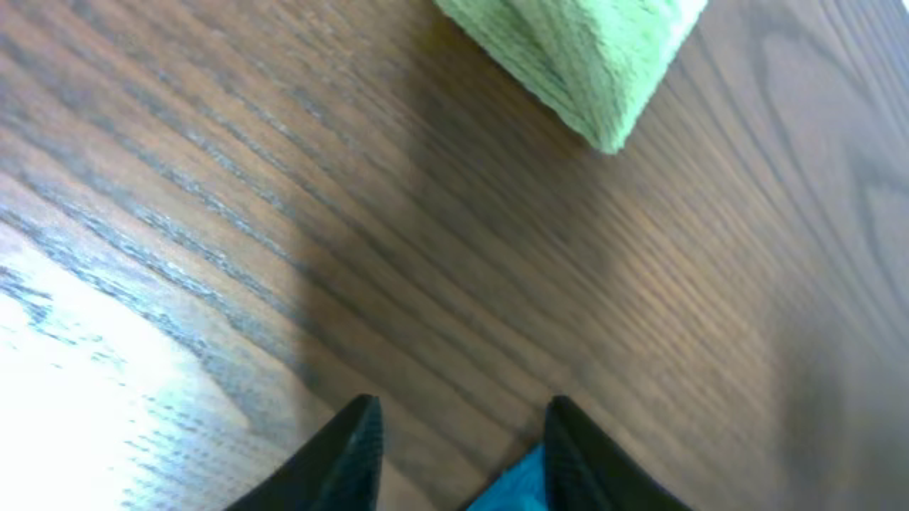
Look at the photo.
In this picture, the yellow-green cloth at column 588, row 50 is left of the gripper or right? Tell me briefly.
Should be right.
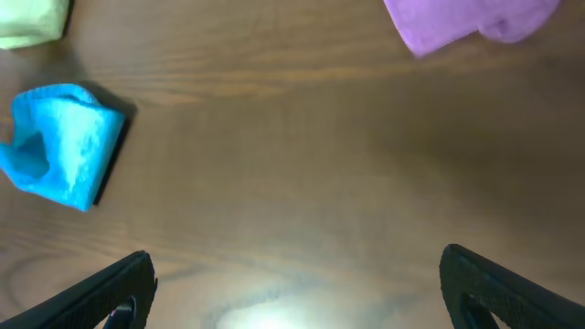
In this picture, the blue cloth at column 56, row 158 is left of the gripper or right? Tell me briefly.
Should be left.
